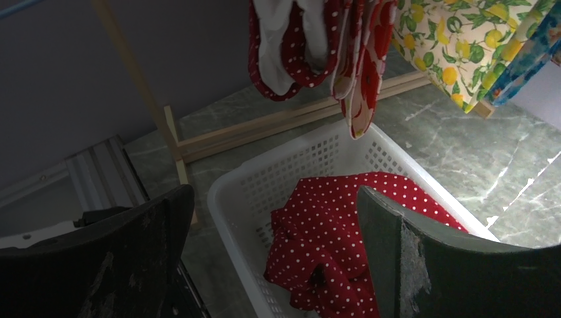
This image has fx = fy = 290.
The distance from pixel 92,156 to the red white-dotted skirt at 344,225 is 0.470 metres.
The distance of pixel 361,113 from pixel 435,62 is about 0.131 metres.
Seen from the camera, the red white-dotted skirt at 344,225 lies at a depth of 0.361 metres.
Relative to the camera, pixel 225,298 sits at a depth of 0.385 metres.
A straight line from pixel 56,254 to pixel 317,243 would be 0.314 metres long.
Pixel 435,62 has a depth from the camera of 0.378 metres.
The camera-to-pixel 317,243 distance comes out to 0.352 metres.
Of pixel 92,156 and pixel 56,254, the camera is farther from pixel 92,156.
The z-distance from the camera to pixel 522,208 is 0.460 metres.
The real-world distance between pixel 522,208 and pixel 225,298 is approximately 0.485 metres.
